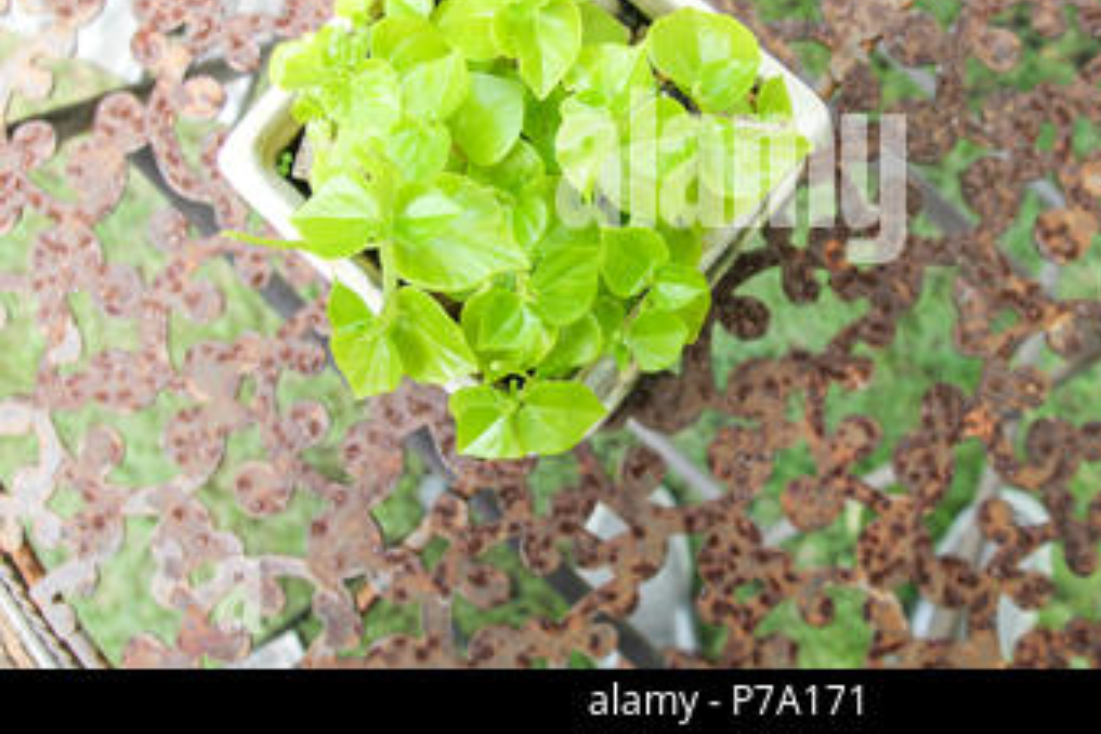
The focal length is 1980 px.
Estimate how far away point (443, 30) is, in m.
0.434
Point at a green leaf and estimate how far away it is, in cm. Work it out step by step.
Location: (524, 417)
Edge pixels: (459, 423), (602, 410)
Size in pixels = sqrt((602 - 459)**2 + (423 - 410)**2) = 144 px
Physical size ~ 3.2 cm
Distance from the camera = focal length * physical size / size in pixels = 1980 * 3.2 / 144 = 44.0 cm
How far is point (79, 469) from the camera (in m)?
0.590
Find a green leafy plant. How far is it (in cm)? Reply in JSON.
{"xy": [521, 173], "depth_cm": 43.3}
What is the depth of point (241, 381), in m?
0.589
